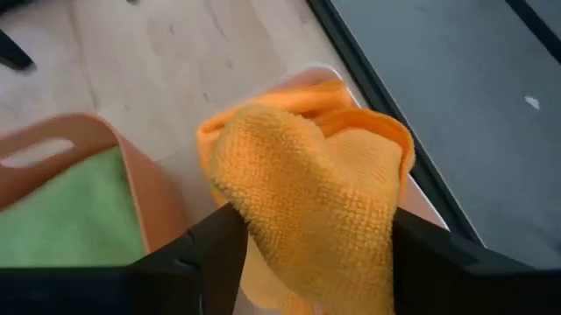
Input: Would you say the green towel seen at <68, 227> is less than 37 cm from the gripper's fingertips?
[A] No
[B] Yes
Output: [B] Yes
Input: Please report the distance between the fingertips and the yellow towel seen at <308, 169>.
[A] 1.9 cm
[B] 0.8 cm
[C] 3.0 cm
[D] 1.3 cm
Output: [C] 3.0 cm
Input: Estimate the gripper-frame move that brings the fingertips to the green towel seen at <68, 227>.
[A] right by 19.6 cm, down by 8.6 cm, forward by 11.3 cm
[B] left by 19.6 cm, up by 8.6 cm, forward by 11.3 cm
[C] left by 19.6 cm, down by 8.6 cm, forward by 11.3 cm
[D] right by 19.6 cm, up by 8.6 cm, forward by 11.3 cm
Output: [C] left by 19.6 cm, down by 8.6 cm, forward by 11.3 cm
